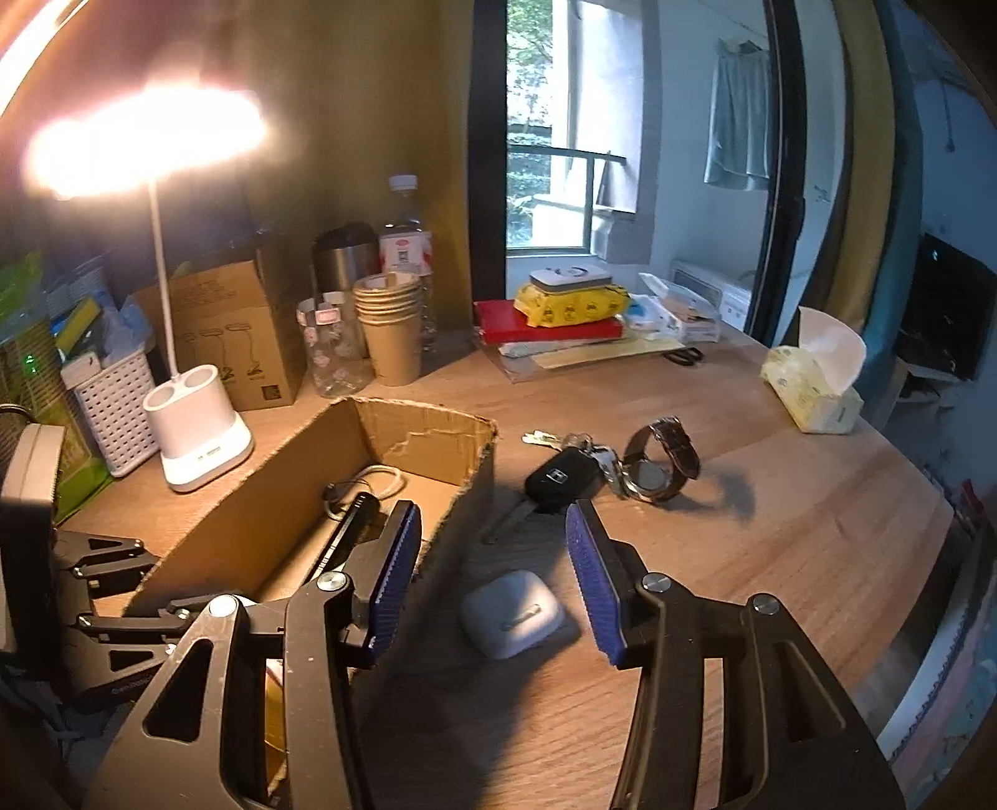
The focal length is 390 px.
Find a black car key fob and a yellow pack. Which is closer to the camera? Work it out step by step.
Black car key fob: at (569, 476), depth ~ 27.8 cm
Yellow pack: at (590, 304), depth ~ 44.7 cm
Compare the depths: 27.8 < 44.7
Closer: black car key fob
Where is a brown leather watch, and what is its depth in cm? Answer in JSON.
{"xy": [648, 482], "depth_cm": 27.8}
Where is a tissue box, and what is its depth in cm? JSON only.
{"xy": [794, 375], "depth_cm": 33.5}
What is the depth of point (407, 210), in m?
0.392
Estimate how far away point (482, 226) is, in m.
0.556
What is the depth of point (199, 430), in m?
0.295
